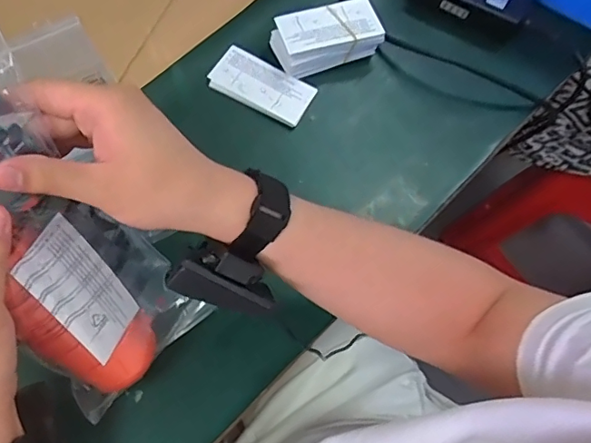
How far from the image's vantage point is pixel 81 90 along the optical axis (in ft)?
0.867

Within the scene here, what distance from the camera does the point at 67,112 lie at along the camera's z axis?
0.882 ft

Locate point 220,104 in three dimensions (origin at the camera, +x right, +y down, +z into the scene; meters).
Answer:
(-0.081, -0.122, 0.538)

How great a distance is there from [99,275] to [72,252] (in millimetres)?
27

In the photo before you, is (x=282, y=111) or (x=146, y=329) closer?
(x=146, y=329)

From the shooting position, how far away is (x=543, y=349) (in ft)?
1.059

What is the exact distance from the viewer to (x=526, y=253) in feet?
5.179

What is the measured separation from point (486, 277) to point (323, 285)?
0.399 ft

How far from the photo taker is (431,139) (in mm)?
556

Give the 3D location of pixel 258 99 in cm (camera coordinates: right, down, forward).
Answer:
(-4.1, -12.6, 54.0)

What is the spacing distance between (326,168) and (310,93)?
3.20 inches

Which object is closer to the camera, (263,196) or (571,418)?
(571,418)

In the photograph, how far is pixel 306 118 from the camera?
554 mm

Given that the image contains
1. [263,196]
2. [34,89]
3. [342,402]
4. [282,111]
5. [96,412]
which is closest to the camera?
[34,89]

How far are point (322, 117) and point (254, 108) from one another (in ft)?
0.235

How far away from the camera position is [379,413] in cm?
58.2

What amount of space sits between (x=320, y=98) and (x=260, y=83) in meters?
0.064

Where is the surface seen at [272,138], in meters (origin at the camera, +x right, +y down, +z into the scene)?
(-0.027, -0.086, 0.545)

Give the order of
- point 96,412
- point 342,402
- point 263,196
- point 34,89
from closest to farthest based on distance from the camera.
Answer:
point 34,89 → point 263,196 → point 96,412 → point 342,402

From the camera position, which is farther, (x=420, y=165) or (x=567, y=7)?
(x=567, y=7)

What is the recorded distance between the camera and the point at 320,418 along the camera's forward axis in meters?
0.581

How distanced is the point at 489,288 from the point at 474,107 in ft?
0.828

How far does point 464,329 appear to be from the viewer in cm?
38.1
